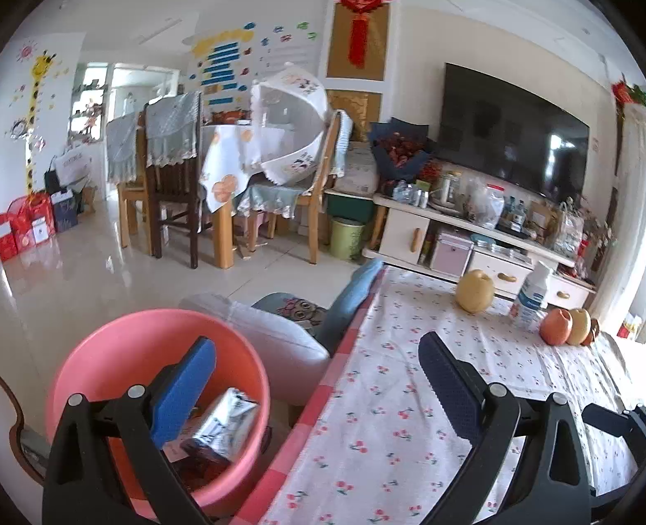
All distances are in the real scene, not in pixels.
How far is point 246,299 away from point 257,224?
26.89 inches

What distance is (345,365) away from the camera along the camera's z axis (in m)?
0.278

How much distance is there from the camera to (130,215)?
154.6 cm

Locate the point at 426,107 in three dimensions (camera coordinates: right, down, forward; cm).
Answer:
(66.7, -99.4, 130.8)

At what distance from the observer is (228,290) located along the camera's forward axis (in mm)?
1159

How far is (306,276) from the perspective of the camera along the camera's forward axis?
1383mm

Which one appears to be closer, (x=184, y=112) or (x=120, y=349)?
(x=120, y=349)

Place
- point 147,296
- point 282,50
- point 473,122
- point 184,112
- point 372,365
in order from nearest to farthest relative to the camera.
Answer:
point 372,365
point 184,112
point 147,296
point 473,122
point 282,50

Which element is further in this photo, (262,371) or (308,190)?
(308,190)

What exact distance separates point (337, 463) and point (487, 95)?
6.069 ft

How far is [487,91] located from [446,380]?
1811mm

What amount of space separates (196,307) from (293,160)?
3.328 feet

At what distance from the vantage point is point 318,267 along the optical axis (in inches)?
58.67

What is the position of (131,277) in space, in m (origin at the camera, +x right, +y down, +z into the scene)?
(-1.084, 0.079, 1.136)

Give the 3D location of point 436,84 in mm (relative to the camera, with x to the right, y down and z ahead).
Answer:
(738, -1148, 1219)

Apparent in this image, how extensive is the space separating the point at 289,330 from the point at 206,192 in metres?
1.042

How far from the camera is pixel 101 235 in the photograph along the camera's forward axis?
155.7 cm

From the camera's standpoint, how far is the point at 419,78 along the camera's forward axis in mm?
1241

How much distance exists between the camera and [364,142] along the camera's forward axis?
4.744ft

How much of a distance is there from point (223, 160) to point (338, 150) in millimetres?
599

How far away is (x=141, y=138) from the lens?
974 millimetres

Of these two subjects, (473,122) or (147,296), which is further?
(473,122)

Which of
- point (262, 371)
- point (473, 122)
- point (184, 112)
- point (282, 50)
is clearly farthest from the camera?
point (282, 50)
